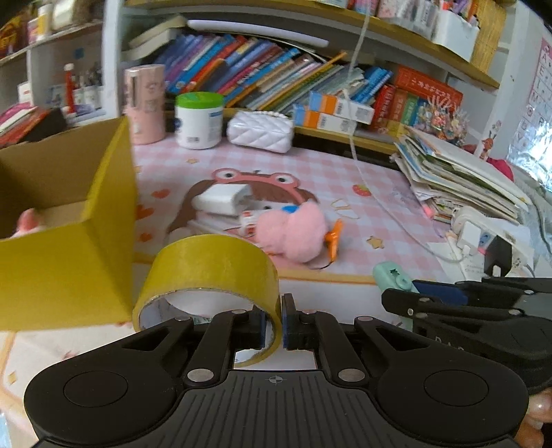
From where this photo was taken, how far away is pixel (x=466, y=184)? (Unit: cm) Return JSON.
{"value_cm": 36.5}
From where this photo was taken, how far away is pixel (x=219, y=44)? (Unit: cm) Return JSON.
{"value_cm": 45.8}
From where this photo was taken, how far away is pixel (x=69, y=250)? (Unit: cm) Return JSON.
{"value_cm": 12.5}
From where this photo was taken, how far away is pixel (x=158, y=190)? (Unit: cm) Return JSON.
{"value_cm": 34.9}
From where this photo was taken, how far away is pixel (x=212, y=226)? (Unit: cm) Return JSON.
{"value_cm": 31.1}
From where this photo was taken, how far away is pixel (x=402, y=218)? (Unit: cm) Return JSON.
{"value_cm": 40.1}
